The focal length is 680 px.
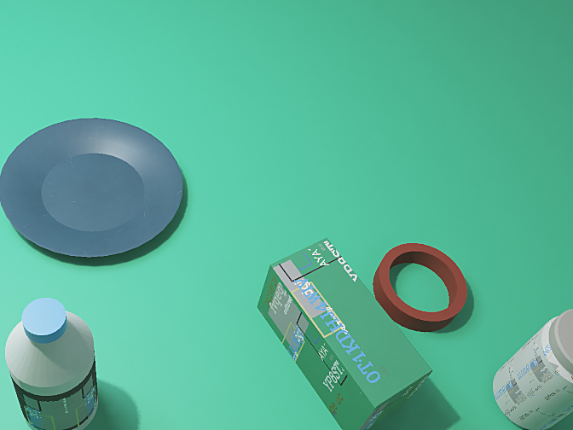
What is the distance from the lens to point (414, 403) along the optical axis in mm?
675

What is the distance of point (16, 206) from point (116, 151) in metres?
0.13

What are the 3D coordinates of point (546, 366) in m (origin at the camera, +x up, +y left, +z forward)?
(-0.133, -0.229, 0.609)

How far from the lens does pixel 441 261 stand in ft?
2.49

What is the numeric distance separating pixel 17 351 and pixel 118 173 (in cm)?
31.0

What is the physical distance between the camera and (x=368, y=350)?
23.86 inches

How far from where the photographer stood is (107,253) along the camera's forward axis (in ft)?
2.26

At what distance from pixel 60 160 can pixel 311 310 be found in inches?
13.64

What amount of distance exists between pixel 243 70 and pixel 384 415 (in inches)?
19.50

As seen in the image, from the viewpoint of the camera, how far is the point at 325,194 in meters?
0.82

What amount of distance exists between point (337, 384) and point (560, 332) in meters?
0.20

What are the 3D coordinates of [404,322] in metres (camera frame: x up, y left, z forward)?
(-0.113, -0.124, 0.719)

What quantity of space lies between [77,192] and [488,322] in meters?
0.47

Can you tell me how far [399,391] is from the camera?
1.928 feet

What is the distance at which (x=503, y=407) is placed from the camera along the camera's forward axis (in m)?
0.68

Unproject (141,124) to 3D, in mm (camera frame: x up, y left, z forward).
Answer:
(111, 176, 828)

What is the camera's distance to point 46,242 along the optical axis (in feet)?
2.25

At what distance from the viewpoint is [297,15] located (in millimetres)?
1014

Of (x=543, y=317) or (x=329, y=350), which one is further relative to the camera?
(x=543, y=317)
